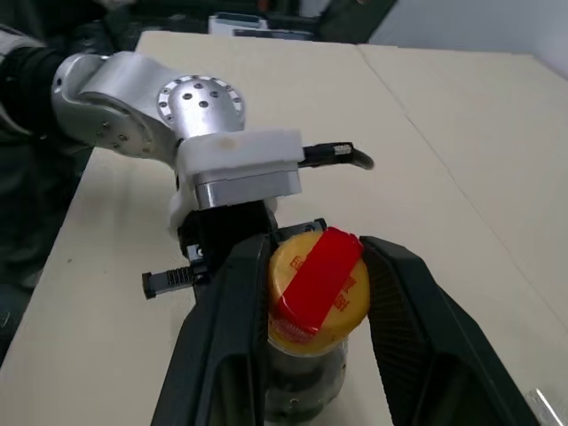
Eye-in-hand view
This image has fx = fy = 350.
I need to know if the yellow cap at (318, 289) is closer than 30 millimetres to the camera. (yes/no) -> No.
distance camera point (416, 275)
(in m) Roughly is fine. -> About 0.07 metres.
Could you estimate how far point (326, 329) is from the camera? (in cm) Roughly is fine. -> About 8 centimetres.
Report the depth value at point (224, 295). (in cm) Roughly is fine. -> About 7 centimetres.
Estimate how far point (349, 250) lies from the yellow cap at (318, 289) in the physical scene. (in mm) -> About 14 millimetres.
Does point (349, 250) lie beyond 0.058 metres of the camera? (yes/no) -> Yes.
